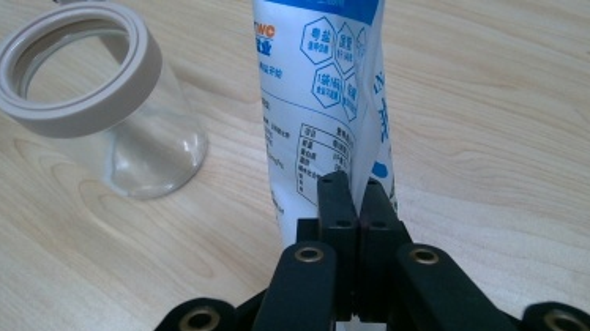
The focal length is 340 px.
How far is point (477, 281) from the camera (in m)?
0.199
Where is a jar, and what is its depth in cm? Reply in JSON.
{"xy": [122, 125], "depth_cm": 17.1}
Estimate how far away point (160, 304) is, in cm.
20.4
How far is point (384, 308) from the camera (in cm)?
8.0
